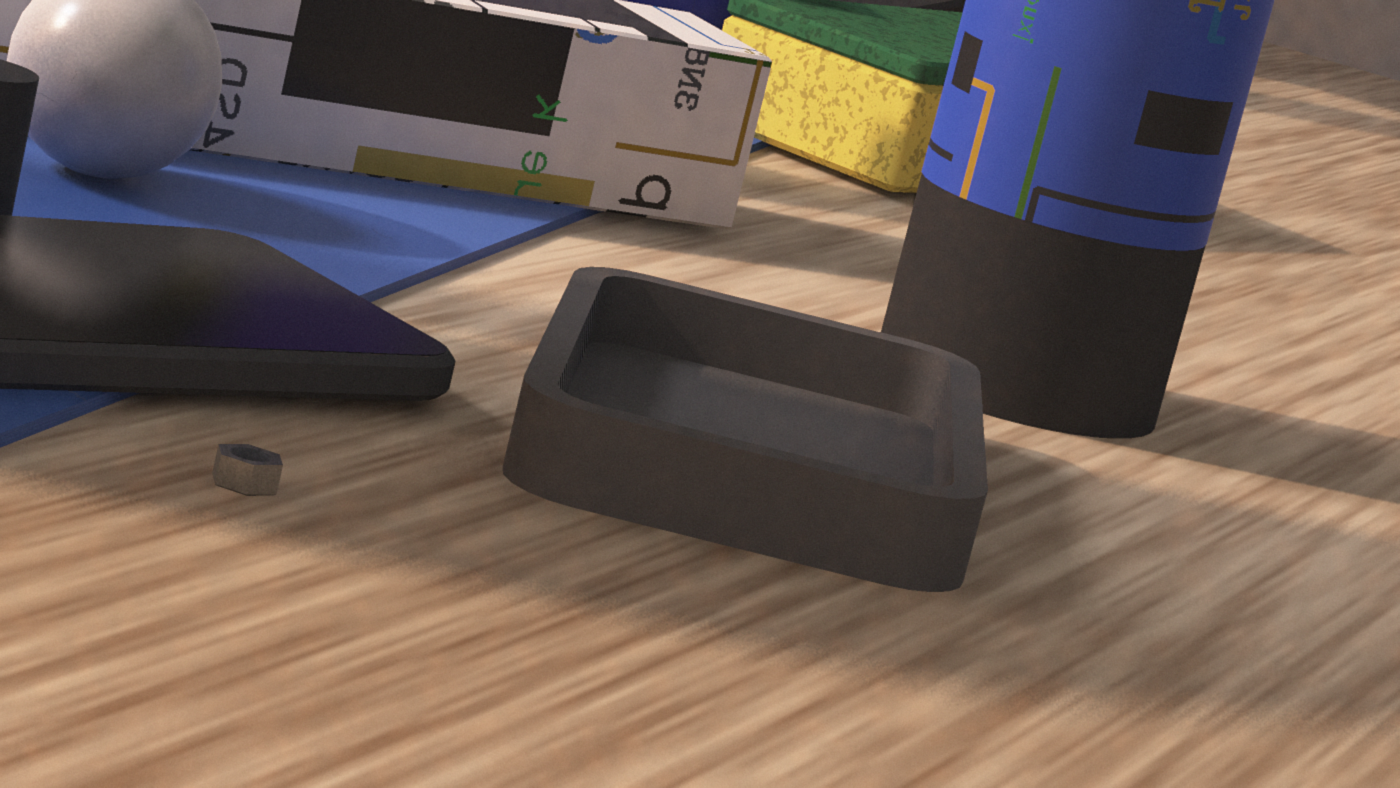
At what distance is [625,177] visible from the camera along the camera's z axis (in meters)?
0.829

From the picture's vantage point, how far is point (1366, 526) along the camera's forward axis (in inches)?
28.39

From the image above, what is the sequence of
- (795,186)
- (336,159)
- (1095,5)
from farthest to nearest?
(795,186)
(336,159)
(1095,5)

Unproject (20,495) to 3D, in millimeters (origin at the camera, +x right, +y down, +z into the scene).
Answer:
(-99, 15, 536)

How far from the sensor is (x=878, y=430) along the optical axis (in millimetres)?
688

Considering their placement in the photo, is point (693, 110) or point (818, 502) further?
point (693, 110)

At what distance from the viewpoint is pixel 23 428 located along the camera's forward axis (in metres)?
0.562

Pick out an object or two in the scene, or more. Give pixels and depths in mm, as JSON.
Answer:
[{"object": "tray", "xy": [762, 402], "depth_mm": 687}]

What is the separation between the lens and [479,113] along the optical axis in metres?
0.809

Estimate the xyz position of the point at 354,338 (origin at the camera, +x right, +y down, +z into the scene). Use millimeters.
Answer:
(-59, -9, 628)

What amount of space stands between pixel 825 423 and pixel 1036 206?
7.4 centimetres

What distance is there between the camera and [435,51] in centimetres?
80.1

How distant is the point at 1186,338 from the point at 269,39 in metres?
0.229

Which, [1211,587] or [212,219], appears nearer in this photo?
[1211,587]

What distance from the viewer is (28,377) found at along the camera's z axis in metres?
0.578

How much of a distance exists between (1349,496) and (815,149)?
0.828ft

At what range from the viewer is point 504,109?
2.663 ft

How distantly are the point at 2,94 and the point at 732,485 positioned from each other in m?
0.164
